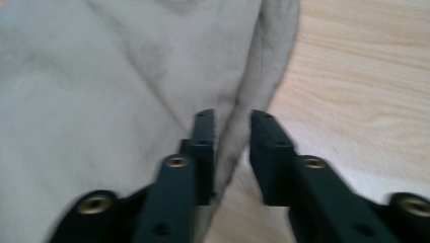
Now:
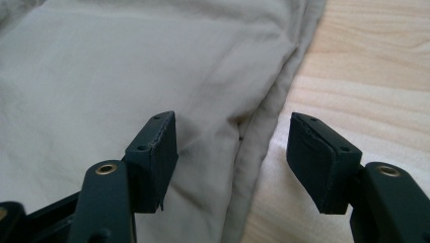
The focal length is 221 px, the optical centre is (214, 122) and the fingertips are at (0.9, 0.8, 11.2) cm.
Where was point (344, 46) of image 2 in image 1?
[302, 113]
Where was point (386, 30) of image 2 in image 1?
[345, 100]
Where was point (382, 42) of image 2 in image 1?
[339, 112]
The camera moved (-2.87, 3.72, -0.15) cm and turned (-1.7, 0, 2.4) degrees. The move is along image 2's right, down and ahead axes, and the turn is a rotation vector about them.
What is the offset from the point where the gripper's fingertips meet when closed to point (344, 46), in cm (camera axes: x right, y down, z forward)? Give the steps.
Match in image 1: (302, 113)
Lens distortion: small
Without the rotation = (302, 113) rotated by (1.7, 0, -2.4) degrees = (302, 103)
Parallax in y = 103 - 46 = 57 px
Pixels from centre = 103 - 122 = -19 px
Depth = (focal length · move down - pixels from centre · move ahead) / parallax = (221 · 3.72 - (-19) · (-0.15)) / 57 = (822.12 - 2.85) / 57 = 819.27 / 57 = 14.4 cm
Right of the camera = (x - centre x) · depth / focal length = (344 - 214) · 14.4 / 221 = 8.5 cm
Down from the camera = (y - centre y) · depth / focal length = (46 - 122) · 14.4 / 221 = -5.0 cm
From the fingertips = (right, down, depth) - fingertips = (8.5, -5.0, 14.4) - (0.9, 0.8, 11.2) = (7.6, -5.8, 3.2) cm
Would the fingertips close on that exact spot? no
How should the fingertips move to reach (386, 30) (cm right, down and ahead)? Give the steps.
Match in image 1: (345, 100)
Lens distortion: small
Without the rotation = (345, 100) rotated by (1.7, 0, -2.4) degrees = (344, 88)
Parallax in y = 88 - 30 = 58 px
Pixels from centre = 88 - 122 = -34 px
Depth = (focal length · move down - pixels from centre · move ahead) / parallax = (221 · 3.72 - (-34) · (-0.15)) / 58 = (822.12 - 5.1) / 58 = 817.02 / 58 = 14.1 cm
Right of the camera ≈ 11.2 cm
Down from the camera ≈ -5.9 cm
From the fingertips = (right, down, depth) - fingertips = (11.2, -5.9, 14.1) - (0.9, 0.8, 11.2) = (10.3, -6.7, 2.9) cm
Would the fingertips close on that exact spot? no
